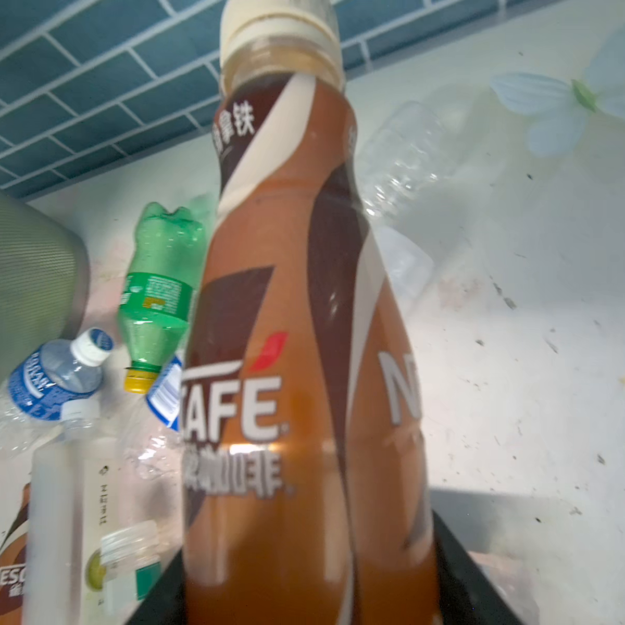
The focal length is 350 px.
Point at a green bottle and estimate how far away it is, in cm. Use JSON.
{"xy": [172, 235], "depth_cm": 32.1}
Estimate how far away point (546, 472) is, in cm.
21.7
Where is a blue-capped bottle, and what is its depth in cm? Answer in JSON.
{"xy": [58, 376], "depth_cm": 32.8}
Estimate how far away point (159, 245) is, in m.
0.315
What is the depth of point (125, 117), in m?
0.431
